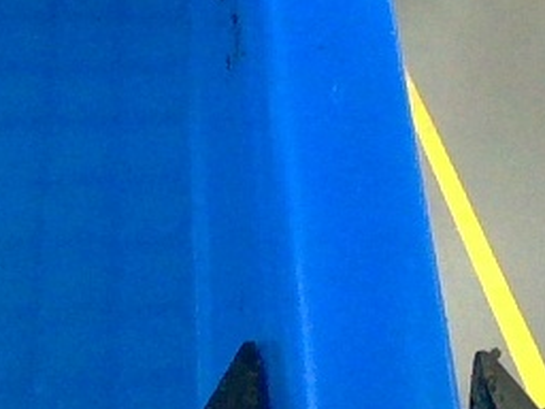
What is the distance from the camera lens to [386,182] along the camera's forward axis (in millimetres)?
86

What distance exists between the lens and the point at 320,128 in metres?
0.087

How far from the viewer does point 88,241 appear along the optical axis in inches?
9.48

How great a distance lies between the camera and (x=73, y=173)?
9.81 inches

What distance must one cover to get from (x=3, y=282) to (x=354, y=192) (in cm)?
17.1

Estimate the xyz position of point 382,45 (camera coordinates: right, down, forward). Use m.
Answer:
(0.012, -0.017, 0.092)

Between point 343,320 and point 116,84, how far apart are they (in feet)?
0.642

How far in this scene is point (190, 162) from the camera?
0.250 metres

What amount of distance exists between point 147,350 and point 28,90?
8.9 cm

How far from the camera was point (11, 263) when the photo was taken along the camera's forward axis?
237 mm

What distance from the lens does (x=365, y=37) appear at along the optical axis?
0.303ft

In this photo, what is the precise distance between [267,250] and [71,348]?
0.149 metres

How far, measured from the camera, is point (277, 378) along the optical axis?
82 mm

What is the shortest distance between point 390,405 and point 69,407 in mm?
160

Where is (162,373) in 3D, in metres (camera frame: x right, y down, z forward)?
(-0.029, 0.044, 0.225)

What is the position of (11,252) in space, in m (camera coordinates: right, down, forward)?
(-0.072, 0.013, 0.238)

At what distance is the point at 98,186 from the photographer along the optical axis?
248 millimetres
